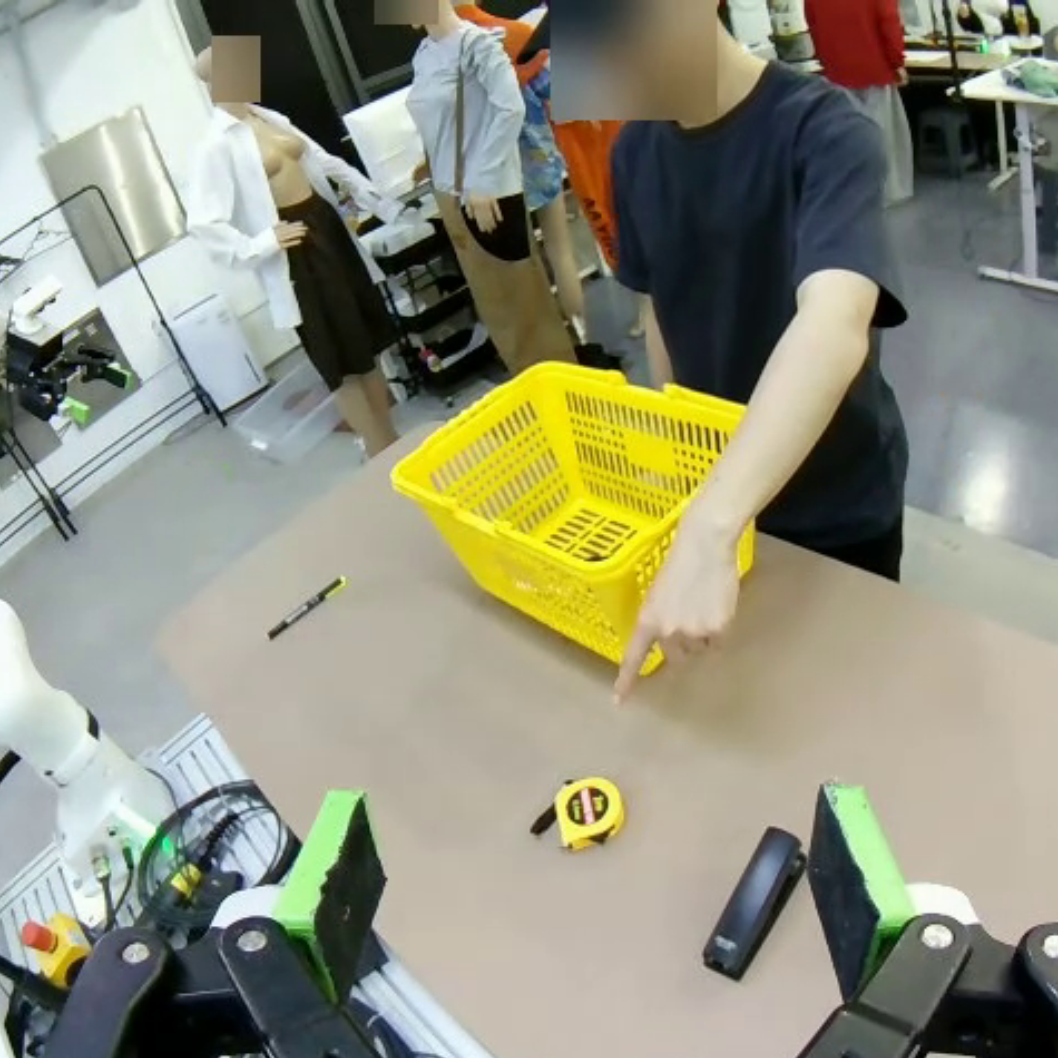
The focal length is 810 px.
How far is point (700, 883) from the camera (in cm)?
62.4
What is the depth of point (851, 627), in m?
0.780
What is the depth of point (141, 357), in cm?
393.1
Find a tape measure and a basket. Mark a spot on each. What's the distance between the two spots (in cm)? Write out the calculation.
Tape measure: pixel (584, 814), depth ≈ 68.3 cm
Basket: pixel (520, 537), depth ≈ 72.1 cm
Difference in the image plane ≈ 24.9 cm
Depth difference = 72.1 - 68.3 = 3.8 cm
Distance = √(difference in the image plane² + depth difference²) = √(24.9² + 3.8²) = 25.2 cm
